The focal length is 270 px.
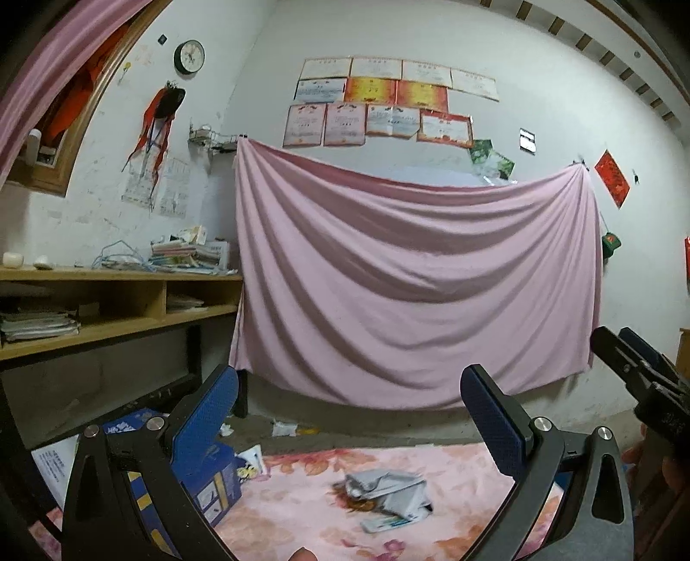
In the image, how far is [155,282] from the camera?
603 millimetres

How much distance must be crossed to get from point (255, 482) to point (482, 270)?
107.7cm

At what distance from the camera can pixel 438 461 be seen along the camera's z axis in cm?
32.2

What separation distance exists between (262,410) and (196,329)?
0.533m

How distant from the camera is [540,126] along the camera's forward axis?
3.243 feet

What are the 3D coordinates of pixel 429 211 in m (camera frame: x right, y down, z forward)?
(0.345, -0.329, 1.027)

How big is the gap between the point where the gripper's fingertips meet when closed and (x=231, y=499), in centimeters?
22.1

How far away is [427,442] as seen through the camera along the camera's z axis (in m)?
1.087

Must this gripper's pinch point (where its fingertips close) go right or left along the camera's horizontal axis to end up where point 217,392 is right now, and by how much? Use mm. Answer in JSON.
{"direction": "left", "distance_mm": 48}

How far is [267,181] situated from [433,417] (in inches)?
52.24

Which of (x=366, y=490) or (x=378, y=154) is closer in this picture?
(x=366, y=490)

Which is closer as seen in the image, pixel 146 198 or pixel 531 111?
pixel 146 198

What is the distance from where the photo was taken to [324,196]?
106.2 centimetres

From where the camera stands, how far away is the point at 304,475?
0.281 m

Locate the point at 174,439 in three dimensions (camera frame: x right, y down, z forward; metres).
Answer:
(-0.050, 0.043, 0.056)

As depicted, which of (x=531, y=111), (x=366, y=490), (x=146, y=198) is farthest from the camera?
(x=531, y=111)

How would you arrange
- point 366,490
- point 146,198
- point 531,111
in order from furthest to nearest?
point 531,111 > point 146,198 > point 366,490

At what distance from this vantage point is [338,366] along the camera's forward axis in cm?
102.8

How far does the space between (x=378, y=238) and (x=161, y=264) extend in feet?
2.914

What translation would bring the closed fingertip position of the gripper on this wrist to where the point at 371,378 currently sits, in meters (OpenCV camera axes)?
(0.103, 0.313, 0.894)

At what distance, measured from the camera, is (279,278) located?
1.044 meters

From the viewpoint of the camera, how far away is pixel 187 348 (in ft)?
3.895

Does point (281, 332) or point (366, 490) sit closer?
point (366, 490)

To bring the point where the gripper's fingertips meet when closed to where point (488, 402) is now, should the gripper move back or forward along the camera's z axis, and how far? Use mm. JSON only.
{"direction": "back", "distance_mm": 52}

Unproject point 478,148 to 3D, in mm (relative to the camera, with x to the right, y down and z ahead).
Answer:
(648, -702, 1049)

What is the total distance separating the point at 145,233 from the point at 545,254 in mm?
1767

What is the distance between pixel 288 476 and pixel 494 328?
1.037m
